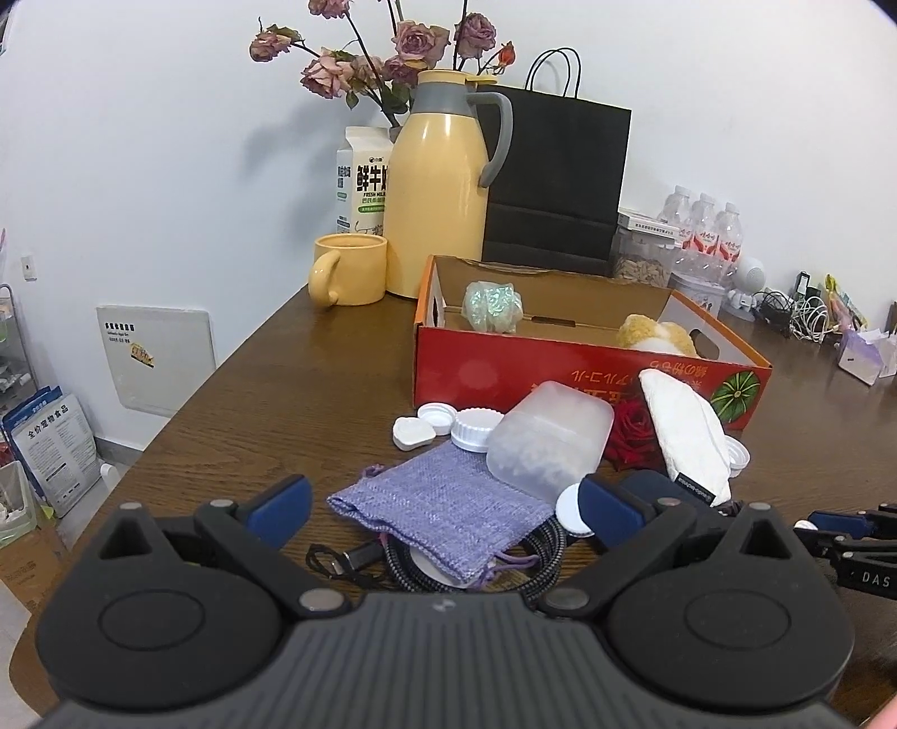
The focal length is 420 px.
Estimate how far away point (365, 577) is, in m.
0.186
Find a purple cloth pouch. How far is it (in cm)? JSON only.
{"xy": [443, 511], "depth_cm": 19.7}
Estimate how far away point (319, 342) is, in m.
0.423
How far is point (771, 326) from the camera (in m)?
0.702
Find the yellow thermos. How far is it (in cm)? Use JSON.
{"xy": [438, 191], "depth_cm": 48.7}
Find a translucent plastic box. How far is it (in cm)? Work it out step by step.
Position in the image: (550, 438)
Edges: (504, 416), (598, 465)
Apparent size = sqrt((598 - 504)^2 + (465 - 416)^2) = 106 px
True size ≈ 6.4 cm
Depth = focal length * true size / apparent size = 420 * 6.4 / 106 = 25.4 cm
